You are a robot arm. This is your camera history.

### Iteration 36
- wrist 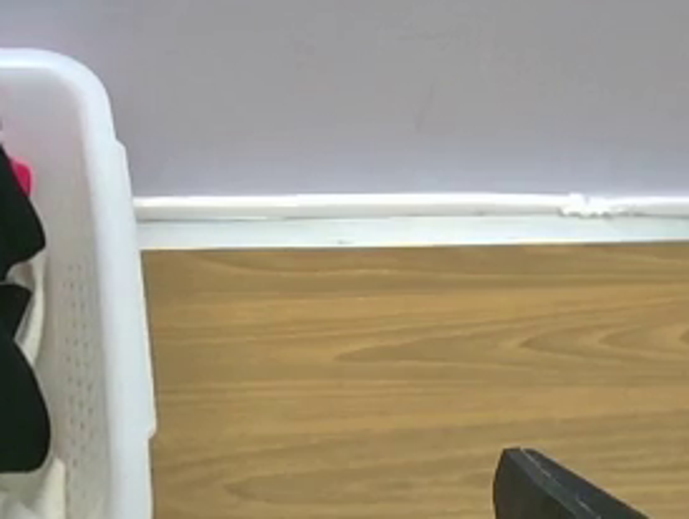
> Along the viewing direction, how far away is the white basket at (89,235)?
0.413 m
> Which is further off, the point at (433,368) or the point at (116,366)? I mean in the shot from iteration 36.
the point at (433,368)

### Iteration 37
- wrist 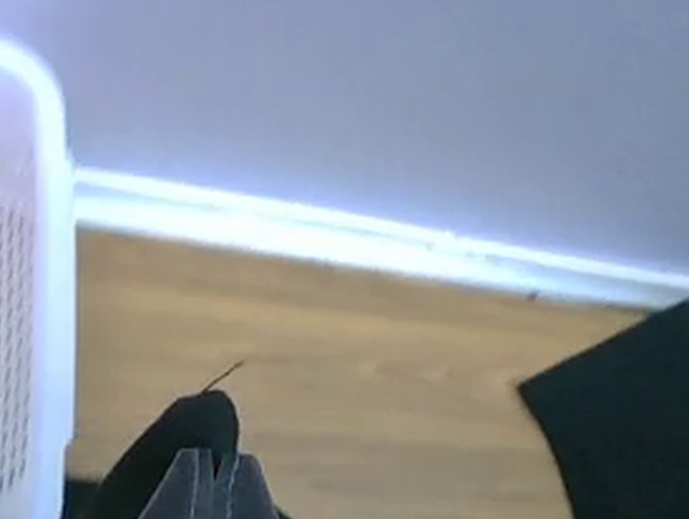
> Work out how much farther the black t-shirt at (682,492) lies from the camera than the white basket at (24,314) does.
0.215 m
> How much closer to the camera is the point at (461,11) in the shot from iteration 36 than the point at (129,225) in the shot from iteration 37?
0.101 m
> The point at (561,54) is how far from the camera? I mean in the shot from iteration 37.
0.524 m
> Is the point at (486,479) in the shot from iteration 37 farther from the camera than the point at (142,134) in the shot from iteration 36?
yep
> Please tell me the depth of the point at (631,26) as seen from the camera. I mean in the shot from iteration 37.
0.510 m
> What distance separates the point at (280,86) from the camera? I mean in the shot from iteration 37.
0.534 m
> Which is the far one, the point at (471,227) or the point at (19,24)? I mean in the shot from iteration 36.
the point at (471,227)
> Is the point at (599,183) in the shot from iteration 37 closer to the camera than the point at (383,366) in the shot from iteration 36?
nope
